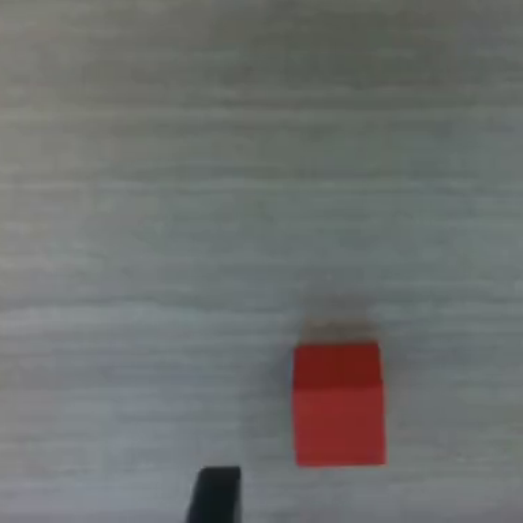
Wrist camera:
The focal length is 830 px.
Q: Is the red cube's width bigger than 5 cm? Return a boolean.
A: false
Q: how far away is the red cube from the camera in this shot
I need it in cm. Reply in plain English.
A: The scene depth at the red cube is 22.8 cm.
